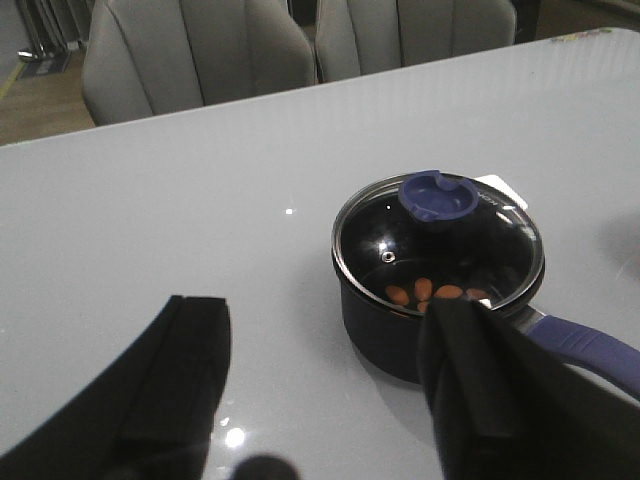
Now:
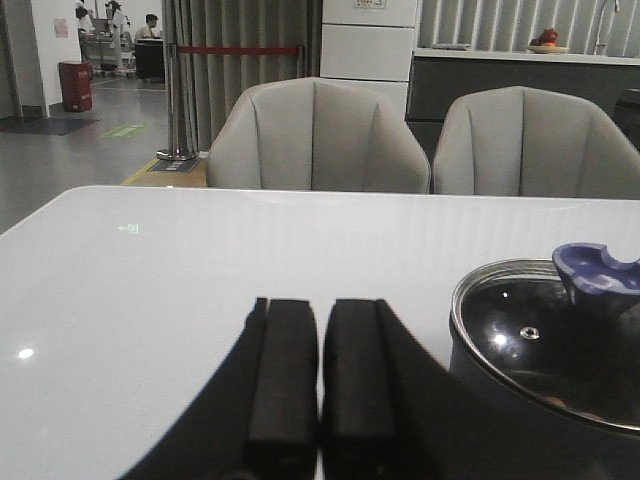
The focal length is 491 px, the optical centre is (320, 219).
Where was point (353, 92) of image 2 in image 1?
out of view
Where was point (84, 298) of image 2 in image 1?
[10, 286]
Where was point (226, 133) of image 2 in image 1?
[92, 53]
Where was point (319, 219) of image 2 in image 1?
[214, 140]
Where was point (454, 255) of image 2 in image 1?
[342, 154]
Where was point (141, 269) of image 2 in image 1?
[54, 241]
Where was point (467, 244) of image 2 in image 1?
[353, 138]
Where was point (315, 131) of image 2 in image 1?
[188, 28]
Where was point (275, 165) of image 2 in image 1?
[156, 75]
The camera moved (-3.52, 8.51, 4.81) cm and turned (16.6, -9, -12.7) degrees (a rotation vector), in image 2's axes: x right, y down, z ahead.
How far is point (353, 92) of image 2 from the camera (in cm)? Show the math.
Match in image 1: out of view, so can't triangulate
Depth by eye: about 115.4 cm
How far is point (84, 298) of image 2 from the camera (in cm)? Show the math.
Match in image 1: (10, 286)
Lens distortion: small
With the camera's turn undone = (10, 286) rotated by (-16.6, 9, 12.7) degrees = (72, 365)
Disparity in y = 365 - 298 = 67 px
Pixels from centre = 365 - 219 = 146 px
Depth = (focal length * move down - pixels from centre * move ahead) / disparity = (491 * 8.51 - 146 * 4.81) / 67 = (4178.41 - 702.26) / 67 = 3476.15 / 67 = 51.9 cm
